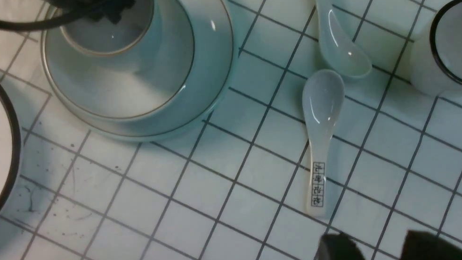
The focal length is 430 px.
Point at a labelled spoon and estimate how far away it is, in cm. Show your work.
Location: (324, 85)
Endpoints: (307, 212), (327, 70)
Apparent span = √((327 − 307)² + (212 − 70)²) = 143 px
True span ≈ 13.3 cm
Distance = focal length × true span / apparent span = 430 × 13.3 / 143 = 40.0 cm
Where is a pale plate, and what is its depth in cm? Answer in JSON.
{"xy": [203, 88], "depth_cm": 39.9}
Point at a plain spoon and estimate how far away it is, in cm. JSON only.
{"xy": [345, 57], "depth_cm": 41.8}
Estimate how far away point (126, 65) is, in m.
0.34
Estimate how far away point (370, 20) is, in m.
0.43
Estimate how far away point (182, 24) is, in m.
0.37
